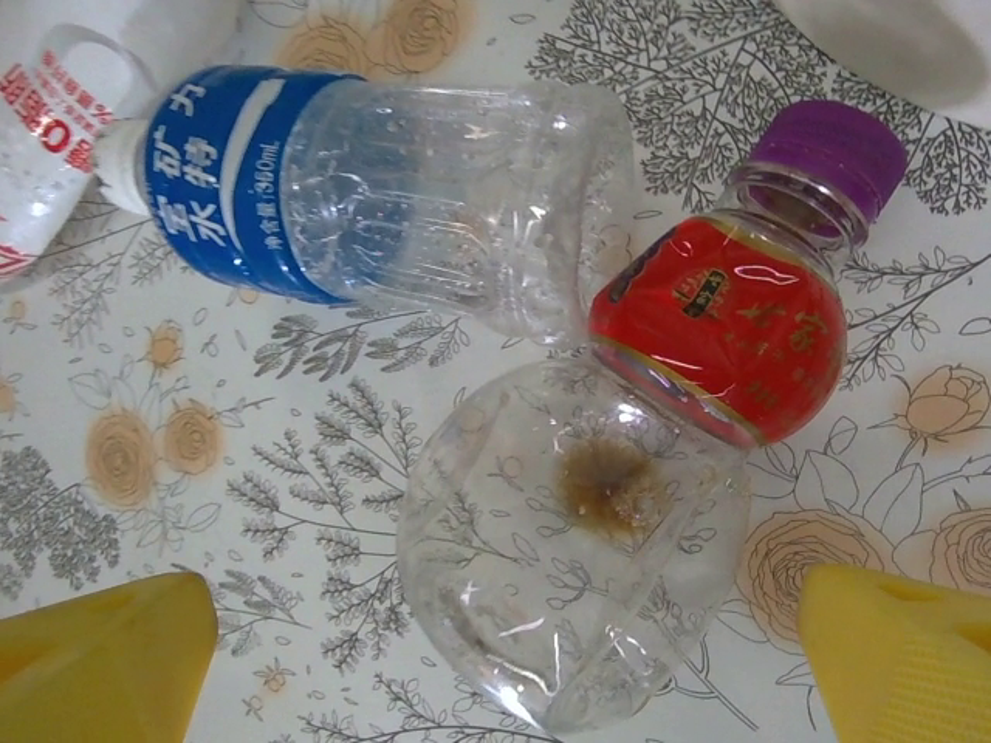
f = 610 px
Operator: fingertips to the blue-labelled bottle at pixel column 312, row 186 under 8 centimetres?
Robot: No.
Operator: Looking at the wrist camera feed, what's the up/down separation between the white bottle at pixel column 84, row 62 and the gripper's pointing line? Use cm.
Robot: 8.0 centimetres up in the wrist view.
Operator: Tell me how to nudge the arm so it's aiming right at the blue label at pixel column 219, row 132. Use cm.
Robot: Just 6.9 centimetres to the left and 6.3 centimetres up.
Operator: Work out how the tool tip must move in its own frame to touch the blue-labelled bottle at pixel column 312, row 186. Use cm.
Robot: The fingertips will meet the blue-labelled bottle at pixel column 312, row 186 after a gripper-frame move of 4.6 centimetres to the left, 5.1 centimetres up and 8.1 centimetres forward.
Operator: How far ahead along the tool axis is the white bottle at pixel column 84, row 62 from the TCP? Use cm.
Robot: Roughly 14.6 centimetres ahead of the tips.
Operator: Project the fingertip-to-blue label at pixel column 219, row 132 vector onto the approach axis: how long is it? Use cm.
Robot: 8.8 centimetres in the pointing direction.
